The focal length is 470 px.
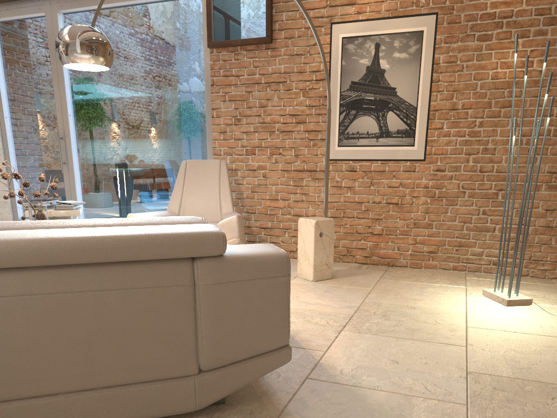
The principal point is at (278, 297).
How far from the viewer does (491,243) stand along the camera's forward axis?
4242 millimetres

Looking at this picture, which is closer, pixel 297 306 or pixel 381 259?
pixel 297 306

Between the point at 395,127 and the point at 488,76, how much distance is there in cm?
82

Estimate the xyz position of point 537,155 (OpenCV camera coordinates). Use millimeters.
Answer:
(2158, -1182, 3948)

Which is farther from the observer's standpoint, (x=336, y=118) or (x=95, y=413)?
(x=336, y=118)

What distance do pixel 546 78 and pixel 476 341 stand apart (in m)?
2.51

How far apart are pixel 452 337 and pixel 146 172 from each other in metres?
4.04

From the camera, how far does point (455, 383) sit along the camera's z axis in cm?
216

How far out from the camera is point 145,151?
17.6ft

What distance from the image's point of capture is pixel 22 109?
582 cm

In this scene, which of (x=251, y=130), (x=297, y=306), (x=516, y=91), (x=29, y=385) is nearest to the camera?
(x=29, y=385)

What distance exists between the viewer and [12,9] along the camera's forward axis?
544 cm

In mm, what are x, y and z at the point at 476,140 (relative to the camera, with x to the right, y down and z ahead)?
(1701, -1348, 4080)

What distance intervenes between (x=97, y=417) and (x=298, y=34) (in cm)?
401

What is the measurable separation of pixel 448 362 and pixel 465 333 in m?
0.49

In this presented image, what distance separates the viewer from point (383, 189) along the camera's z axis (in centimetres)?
445

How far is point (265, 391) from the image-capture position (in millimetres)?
2074

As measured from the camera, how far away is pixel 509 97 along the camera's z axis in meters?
3.92

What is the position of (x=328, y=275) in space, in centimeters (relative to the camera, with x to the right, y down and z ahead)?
(43, -19, 407)

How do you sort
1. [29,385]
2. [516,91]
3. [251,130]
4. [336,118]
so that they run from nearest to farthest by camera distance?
1. [29,385]
2. [516,91]
3. [336,118]
4. [251,130]

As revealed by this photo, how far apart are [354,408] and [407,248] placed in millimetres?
2885

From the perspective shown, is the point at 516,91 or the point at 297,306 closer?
the point at 297,306

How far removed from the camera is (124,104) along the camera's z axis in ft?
17.4
